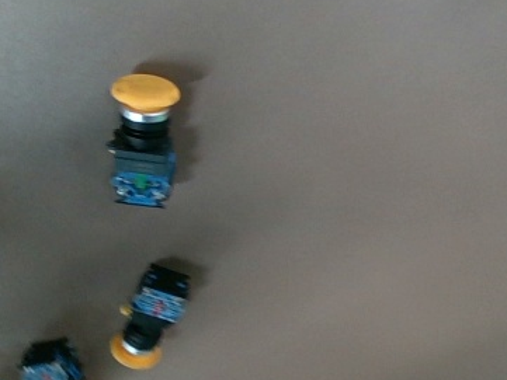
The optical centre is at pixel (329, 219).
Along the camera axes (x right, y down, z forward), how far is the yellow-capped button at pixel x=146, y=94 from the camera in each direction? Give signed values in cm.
[-10.6, -7.3, 31.7]
